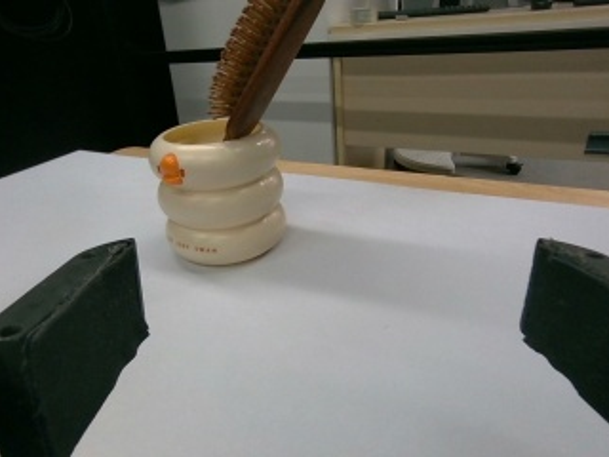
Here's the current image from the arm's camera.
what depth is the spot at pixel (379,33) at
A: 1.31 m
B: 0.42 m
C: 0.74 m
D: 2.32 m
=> A
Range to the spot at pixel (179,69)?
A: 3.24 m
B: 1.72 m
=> B
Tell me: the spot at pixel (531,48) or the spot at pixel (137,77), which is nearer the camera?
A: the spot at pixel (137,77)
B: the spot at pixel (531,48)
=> B
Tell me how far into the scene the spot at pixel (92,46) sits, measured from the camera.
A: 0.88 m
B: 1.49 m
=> B
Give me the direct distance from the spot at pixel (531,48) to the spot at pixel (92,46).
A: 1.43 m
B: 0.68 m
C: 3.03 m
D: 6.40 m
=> A
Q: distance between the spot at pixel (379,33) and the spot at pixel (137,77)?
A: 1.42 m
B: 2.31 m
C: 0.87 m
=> C
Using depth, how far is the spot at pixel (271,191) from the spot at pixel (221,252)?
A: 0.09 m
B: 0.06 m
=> B
